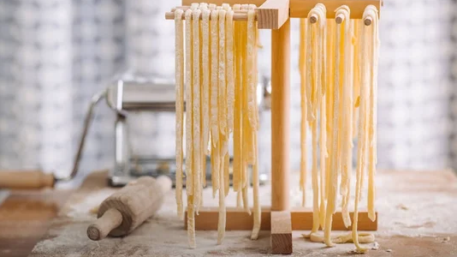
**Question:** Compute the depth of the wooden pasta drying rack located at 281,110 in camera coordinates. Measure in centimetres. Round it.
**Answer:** 122 cm.

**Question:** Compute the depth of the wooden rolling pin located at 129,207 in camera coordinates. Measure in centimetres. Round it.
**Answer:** 122 cm.

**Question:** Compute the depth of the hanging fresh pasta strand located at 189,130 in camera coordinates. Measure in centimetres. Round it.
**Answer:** 115 cm.

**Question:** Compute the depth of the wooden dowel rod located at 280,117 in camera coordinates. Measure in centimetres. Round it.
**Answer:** 122 cm.

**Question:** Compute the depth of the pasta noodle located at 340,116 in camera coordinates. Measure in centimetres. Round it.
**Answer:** 116 cm.

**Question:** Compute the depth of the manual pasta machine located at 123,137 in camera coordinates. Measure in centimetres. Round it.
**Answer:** 151 cm.

